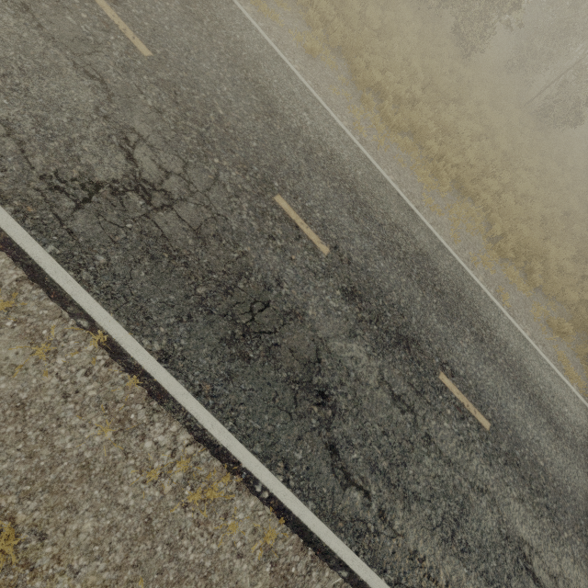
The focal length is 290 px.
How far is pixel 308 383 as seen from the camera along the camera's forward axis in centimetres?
480

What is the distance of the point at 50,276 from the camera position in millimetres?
3777

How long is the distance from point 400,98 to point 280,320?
9546mm

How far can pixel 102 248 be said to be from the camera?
411 cm

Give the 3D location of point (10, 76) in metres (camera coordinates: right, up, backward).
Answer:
(-4.13, 3.17, -4.29)

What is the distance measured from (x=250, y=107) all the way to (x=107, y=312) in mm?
5096

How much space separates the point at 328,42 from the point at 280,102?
170 inches

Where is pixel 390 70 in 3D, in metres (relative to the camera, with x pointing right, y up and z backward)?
(3.44, 7.95, -10.45)

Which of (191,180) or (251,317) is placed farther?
(191,180)

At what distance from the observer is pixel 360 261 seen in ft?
20.5

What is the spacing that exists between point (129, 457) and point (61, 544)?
931mm

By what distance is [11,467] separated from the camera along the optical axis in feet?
10.4

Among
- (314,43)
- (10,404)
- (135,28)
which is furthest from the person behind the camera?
(314,43)

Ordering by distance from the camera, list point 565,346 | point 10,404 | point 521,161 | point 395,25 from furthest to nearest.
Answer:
point 521,161 → point 395,25 → point 565,346 → point 10,404

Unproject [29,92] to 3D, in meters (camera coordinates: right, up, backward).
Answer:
(-3.90, 2.98, -4.34)

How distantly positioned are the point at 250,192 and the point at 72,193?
2.73 meters

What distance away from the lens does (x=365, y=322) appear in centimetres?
572

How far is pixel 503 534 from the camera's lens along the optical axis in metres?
5.55

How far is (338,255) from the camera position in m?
5.99

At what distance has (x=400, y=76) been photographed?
1085 cm

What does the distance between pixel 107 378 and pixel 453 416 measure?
6184mm

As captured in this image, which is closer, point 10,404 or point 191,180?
point 10,404

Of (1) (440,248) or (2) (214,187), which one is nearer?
(2) (214,187)
